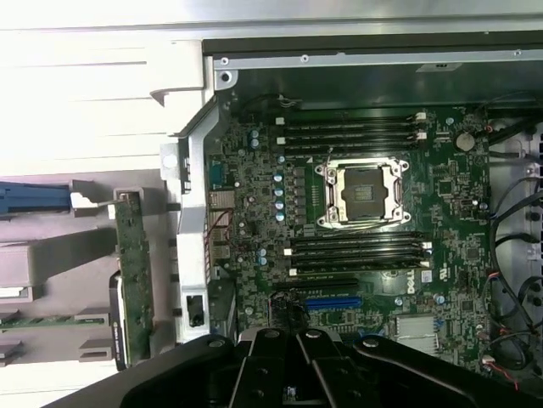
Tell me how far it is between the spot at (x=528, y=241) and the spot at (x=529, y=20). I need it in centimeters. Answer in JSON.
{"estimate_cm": 25.3}
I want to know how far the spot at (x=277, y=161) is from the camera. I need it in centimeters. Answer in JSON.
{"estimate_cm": 35.6}
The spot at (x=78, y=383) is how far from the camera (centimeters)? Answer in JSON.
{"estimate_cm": 37.9}
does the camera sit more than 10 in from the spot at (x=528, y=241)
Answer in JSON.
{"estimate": true}
